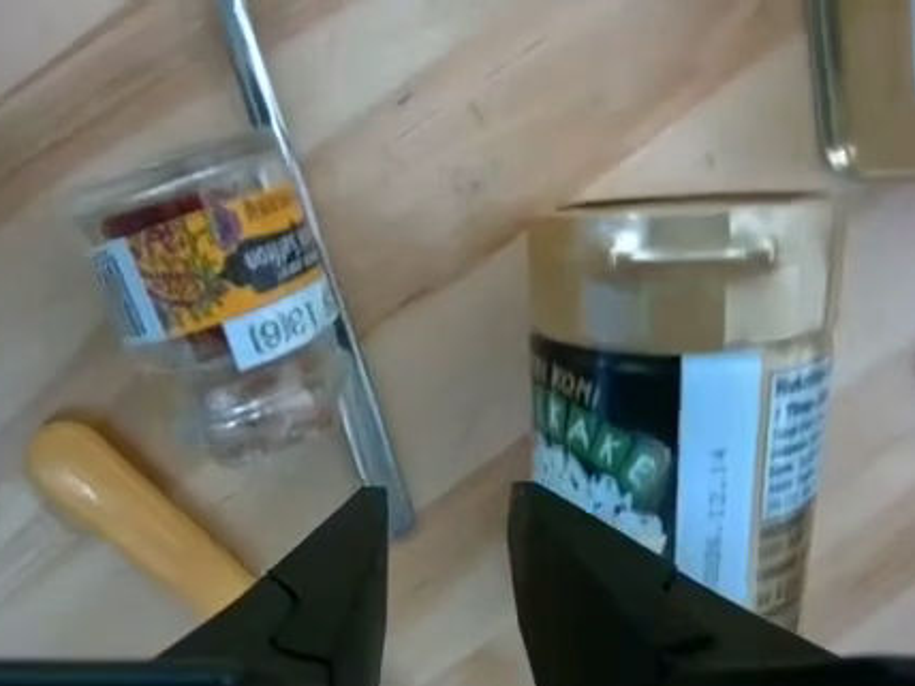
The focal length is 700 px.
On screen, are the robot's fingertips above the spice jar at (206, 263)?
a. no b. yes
a.
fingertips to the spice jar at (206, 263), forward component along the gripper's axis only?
1.8 cm.
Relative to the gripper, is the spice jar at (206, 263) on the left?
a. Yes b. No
a.
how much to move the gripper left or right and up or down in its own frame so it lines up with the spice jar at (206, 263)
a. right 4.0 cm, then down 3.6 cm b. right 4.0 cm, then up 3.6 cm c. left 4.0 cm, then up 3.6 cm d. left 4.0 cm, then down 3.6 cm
c.
